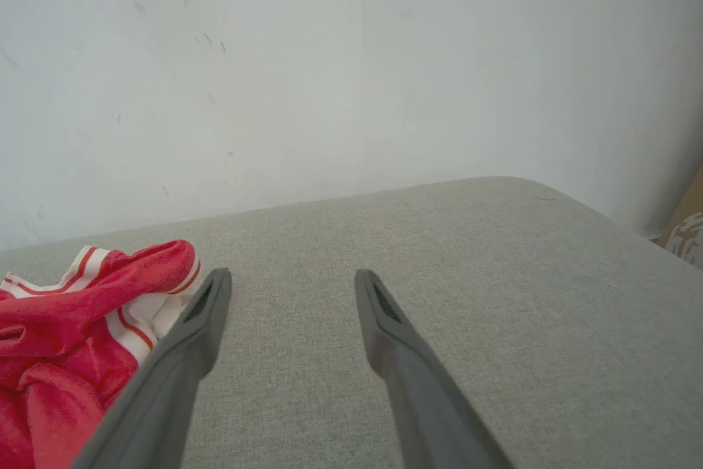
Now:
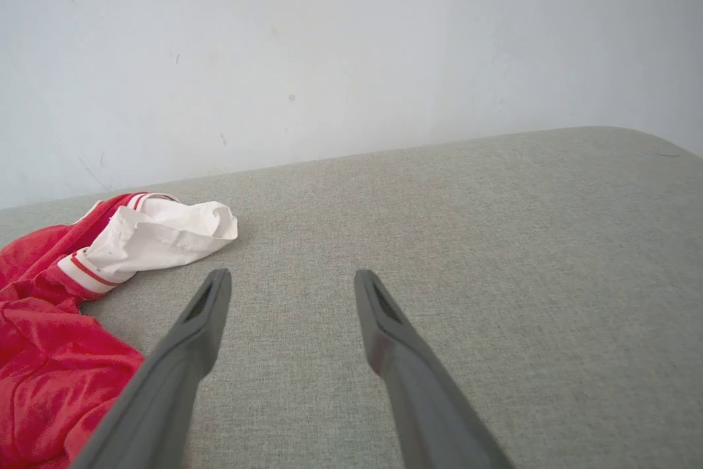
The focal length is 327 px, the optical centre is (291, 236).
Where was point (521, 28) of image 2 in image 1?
[424, 97]
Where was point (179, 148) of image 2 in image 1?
[121, 199]
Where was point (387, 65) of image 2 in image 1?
[314, 126]
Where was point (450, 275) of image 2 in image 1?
[354, 311]
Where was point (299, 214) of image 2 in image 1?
[226, 261]
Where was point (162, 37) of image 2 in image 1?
[105, 99]
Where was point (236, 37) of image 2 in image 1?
[176, 100]
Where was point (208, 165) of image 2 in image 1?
[150, 215]
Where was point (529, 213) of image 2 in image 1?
[425, 253]
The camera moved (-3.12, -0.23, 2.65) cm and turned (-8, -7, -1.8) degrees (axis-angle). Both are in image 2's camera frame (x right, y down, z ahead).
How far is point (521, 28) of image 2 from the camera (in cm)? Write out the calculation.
Match in image 1: (424, 97)
Lens distortion: too large to triangulate
Estimated depth ~ 41.5 cm
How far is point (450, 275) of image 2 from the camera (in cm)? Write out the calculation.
Match in image 1: (354, 311)
Lens distortion: small
Corrected for the turn = (354, 311) rotated by (8, 7, 1.8) degrees = (393, 268)
Disparity in x = 393 - 450 = -57 px
Pixels from centre = 393 - 291 = 102 px
Depth = (focal length * move right - pixels from centre * move ahead) / disparity = (327 * (-3.12) - 102 * 2.65) / (-57) = (-1020.24 - 270.3) / (-57) = -1290.54 / (-57) = 22.6 cm
